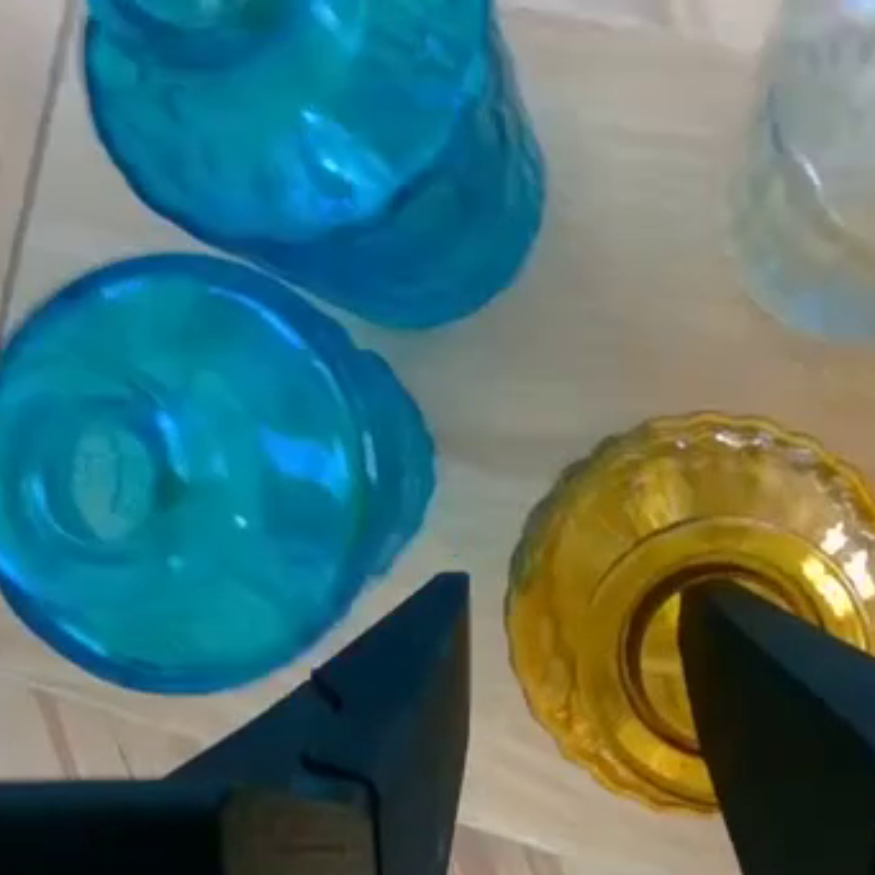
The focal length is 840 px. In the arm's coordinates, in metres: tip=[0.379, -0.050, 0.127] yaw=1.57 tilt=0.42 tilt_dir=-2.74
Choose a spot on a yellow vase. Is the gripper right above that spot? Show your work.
Yellow vase: pixel (709, 496)
Where the gripper would land: (594, 603)
Error right in the image: about 0.016 m
Error up in the image: about 0.014 m
Image right, in the arm's axes = (cos(yaw), sin(yaw)) = (cos(1.57), sin(1.57)) = (0.001, 1.000)
Image up, in the arm's axes = (-sin(yaw), cos(yaw)) = (-1.000, 0.001)
Move = error right * image right + error up * image up = 0.016 * (0.001, 1.000) + 0.014 * (-1.000, 0.001) = (-0.014, 0.016) m
New position = tip + move = (0.379, -0.050) + (-0.014, 0.016) = (0.365, -0.034) m
Length of the move = sqrt((-0.014)^2 + 0.016^2) = 0.021 m
Lined up (within 0.02 m)? 0.021 >= 0.02, so no
